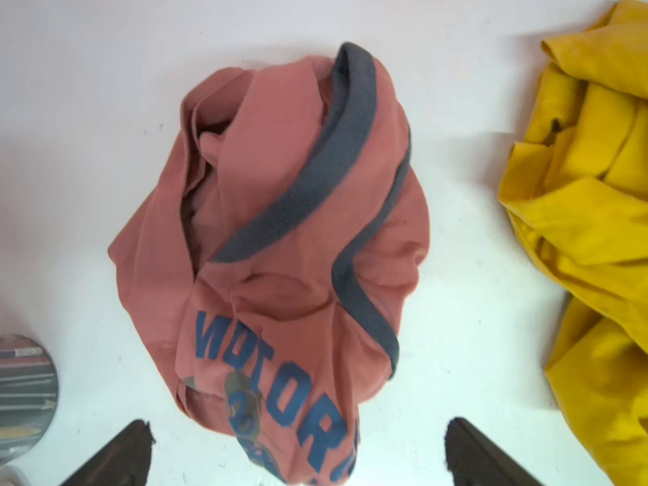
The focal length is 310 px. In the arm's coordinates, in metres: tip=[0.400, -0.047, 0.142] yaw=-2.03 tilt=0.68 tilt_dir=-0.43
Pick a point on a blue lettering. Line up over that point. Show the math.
Blue lettering: at (290, 372)
Spot straight below the gripper: (295, 405)
Error right in the image ≈ -0.002 m
Error up in the image ≈ 0.013 m
Image right, in the arm's axes = (cos(yaw), sin(yaw)) = (cos(-2.03), sin(-2.03)) = (-0.443, -0.896)
Image up, in the arm's axes = (-sin(yaw), cos(yaw)) = (0.896, -0.443)
Move = error right × image right + error up × image up = -0.002 × (-0.443, -0.896) + 0.013 × (0.896, -0.443) = (0.013, -0.004) m
Target = tip + move = (0.400, -0.047) + (0.013, -0.004) = (0.413, -0.051) m
Length of the move = √(0.013² + (-0.004)²) = 0.014 m
Already lined up (within 0.02 m)? 0.014 < 0.02, so yes
